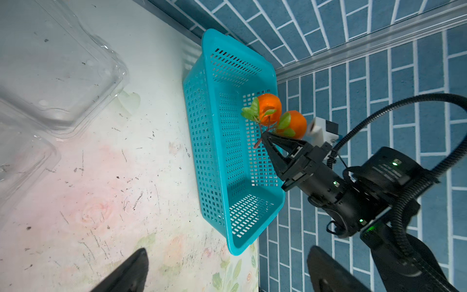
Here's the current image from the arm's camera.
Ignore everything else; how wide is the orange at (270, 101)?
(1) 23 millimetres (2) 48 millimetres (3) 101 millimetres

(2) 48 millimetres

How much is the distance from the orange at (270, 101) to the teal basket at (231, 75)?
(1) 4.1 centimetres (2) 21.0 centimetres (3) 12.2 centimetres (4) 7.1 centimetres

(3) 12.2 centimetres

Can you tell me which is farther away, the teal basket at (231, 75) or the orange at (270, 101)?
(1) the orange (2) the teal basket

(2) the teal basket

